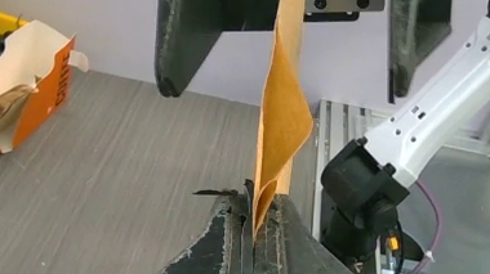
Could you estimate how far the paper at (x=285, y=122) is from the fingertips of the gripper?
The fingertips are 36 mm from the paper at (x=285, y=122).
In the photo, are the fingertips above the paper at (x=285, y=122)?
No.
